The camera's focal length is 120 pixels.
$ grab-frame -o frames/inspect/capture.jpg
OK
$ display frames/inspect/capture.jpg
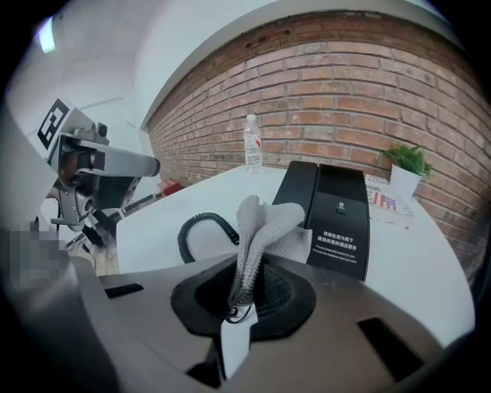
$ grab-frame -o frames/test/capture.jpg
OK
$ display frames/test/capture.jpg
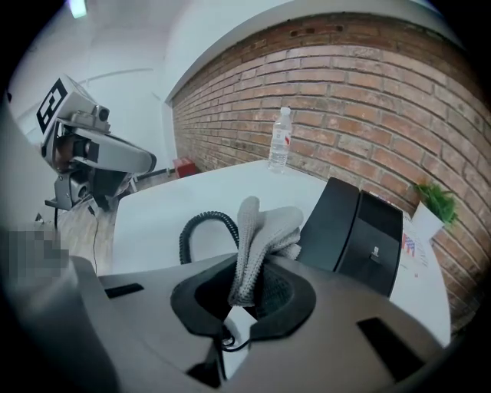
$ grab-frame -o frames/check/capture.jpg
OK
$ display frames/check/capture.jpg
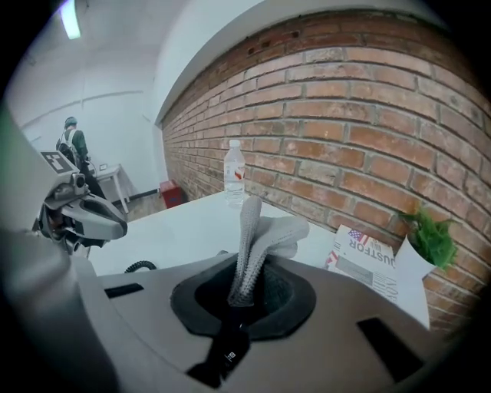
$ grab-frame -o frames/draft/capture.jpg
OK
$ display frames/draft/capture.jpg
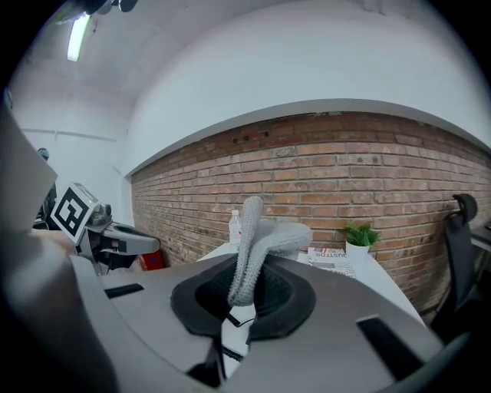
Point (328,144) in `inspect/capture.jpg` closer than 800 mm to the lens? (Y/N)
Y.

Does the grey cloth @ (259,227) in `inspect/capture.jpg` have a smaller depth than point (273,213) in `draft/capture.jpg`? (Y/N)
Y.

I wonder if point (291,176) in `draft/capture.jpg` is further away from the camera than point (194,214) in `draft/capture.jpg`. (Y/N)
N.

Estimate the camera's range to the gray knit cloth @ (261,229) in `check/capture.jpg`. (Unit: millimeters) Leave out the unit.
104

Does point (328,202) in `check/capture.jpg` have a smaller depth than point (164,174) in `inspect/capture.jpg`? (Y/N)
Y.

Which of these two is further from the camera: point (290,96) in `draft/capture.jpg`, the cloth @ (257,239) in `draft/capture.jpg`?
point (290,96) in `draft/capture.jpg`

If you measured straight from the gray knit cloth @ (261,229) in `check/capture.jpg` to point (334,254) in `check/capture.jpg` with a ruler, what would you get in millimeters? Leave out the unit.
209

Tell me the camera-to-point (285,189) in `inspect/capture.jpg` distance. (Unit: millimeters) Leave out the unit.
162

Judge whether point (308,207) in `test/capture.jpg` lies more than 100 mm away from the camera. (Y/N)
Y.

